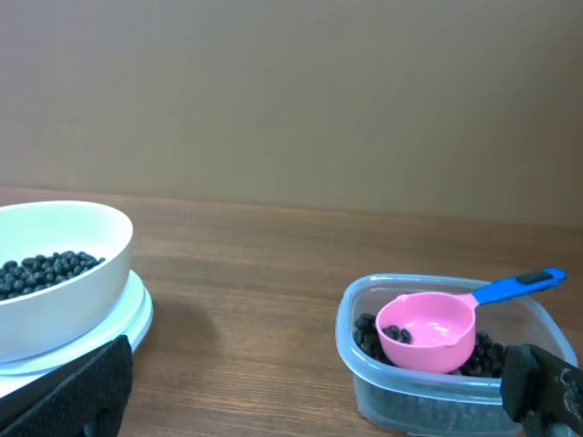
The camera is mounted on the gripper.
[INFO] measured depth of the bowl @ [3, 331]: 251 millimeters.
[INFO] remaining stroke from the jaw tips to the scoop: 189 millimeters.
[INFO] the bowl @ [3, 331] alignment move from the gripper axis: Left: 207 millimeters; down: 100 millimeters.
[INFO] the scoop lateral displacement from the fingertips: Right: 89 millimeters.
